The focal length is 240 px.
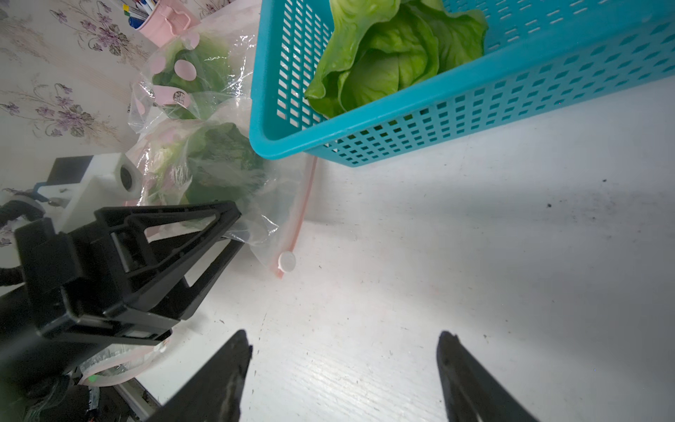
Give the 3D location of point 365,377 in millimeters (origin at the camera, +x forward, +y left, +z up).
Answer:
(199, -21, -132)

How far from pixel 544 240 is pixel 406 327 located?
0.383 ft

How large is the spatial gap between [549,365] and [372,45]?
9.26 inches

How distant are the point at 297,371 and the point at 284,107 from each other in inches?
9.10

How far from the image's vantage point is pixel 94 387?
36.0cm

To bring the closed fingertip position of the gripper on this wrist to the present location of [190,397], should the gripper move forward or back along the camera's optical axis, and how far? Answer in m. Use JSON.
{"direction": "back", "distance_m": 0.032}

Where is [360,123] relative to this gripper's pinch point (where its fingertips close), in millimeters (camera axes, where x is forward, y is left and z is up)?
(61, -13, 103)

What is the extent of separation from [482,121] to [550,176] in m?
0.061

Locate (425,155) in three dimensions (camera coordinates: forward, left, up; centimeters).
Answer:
(22.4, -8.1, 4.7)

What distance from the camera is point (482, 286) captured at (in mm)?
176

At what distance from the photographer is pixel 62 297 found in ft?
0.405

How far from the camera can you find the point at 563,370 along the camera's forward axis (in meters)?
0.146

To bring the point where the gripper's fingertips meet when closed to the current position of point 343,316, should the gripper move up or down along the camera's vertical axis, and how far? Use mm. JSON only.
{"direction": "down", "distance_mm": 42}

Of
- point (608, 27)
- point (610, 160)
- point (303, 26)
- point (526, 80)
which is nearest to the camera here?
point (608, 27)

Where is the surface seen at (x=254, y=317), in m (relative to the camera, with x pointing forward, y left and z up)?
(0.270, 0.098, -0.115)

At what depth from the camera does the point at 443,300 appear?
7.32 inches

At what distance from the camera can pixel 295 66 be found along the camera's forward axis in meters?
0.232

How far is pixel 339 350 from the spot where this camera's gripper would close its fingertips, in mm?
138

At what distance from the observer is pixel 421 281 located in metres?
0.197

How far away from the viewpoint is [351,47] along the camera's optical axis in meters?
0.181

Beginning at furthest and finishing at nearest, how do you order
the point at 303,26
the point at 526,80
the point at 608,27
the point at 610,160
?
the point at 303,26
the point at 610,160
the point at 526,80
the point at 608,27

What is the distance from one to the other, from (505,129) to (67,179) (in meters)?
0.319

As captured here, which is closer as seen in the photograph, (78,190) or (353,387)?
(78,190)

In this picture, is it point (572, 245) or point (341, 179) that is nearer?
point (572, 245)

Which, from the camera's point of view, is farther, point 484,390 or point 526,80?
point 526,80

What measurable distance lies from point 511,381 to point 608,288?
3.17 inches

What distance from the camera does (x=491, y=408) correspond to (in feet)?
0.202
